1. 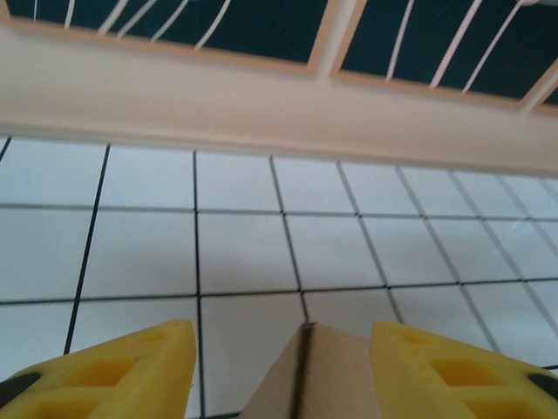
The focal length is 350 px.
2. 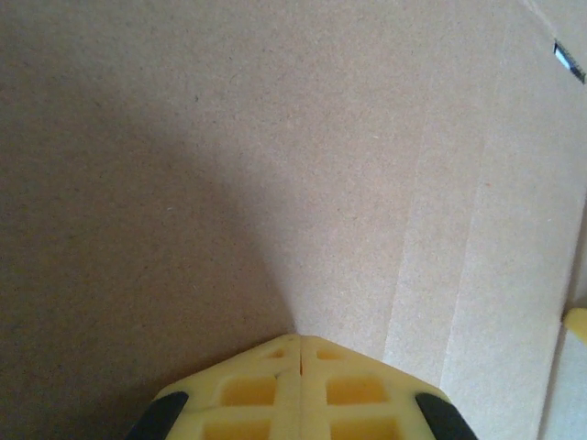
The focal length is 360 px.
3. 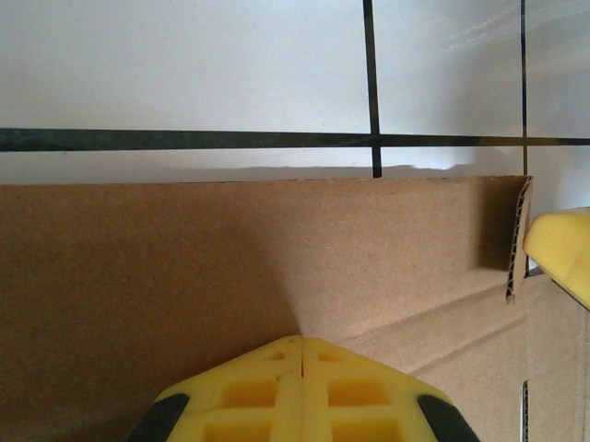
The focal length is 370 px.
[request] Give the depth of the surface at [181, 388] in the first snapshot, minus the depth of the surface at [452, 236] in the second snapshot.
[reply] -0.063 m
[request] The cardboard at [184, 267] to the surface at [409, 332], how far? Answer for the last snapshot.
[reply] about 0.082 m
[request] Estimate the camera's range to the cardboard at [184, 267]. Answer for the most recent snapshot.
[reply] about 0.078 m
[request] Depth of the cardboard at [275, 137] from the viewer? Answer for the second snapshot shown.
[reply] about 0.083 m
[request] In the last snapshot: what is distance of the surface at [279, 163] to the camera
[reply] about 0.093 m
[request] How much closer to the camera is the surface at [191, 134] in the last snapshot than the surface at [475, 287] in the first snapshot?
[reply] 0.325 m
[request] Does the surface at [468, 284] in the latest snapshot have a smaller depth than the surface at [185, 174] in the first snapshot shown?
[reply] yes
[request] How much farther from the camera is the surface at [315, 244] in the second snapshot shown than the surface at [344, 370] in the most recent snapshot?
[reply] 0.023 m
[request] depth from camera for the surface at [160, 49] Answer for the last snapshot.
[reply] about 0.075 m
